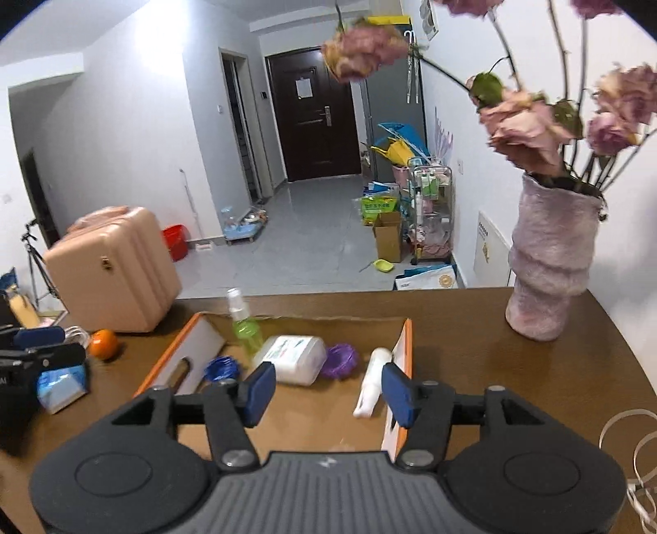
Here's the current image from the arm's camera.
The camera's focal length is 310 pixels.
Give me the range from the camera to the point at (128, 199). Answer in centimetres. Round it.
The depth is 264 cm.
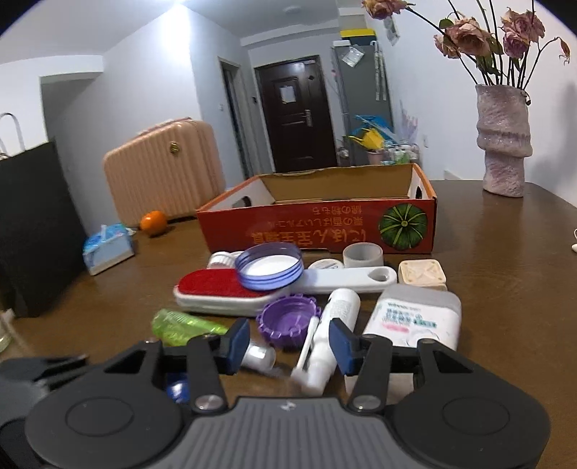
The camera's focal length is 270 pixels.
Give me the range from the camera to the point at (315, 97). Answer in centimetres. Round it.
The depth is 408 cm.
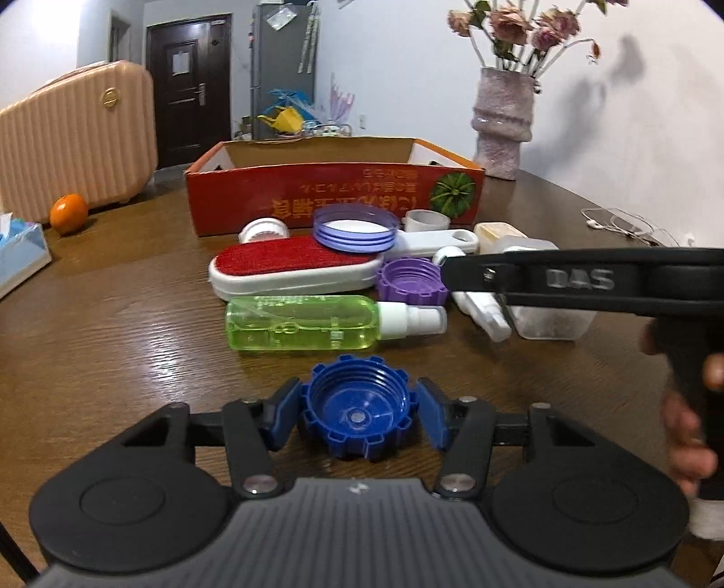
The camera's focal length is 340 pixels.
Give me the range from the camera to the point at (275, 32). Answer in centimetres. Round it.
The depth is 217 cm.
